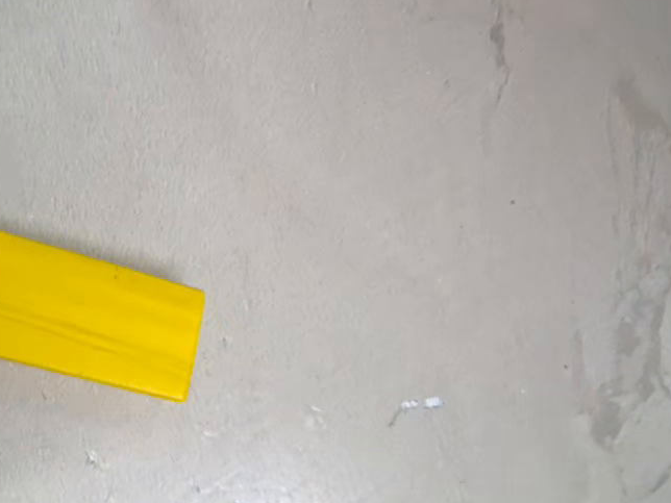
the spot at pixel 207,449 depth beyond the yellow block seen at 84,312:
0.028m
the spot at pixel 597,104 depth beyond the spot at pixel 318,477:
0.086m
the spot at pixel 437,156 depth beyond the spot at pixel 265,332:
0.044m
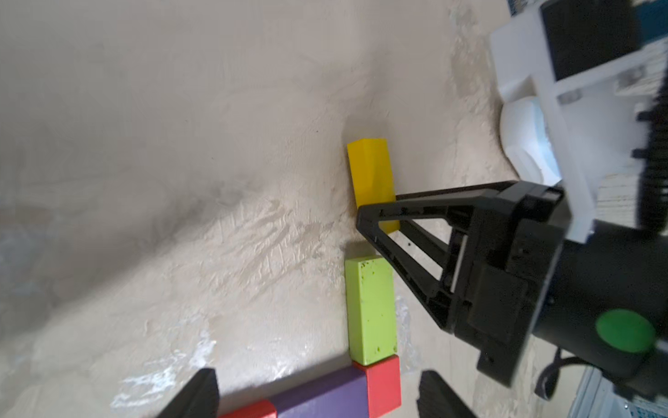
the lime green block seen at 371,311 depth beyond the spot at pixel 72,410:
0.082m
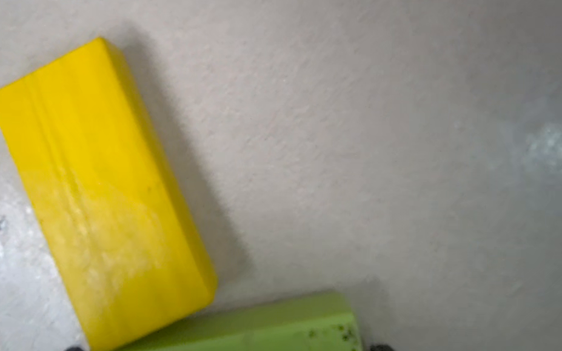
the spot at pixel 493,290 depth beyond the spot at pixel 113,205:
0.022m
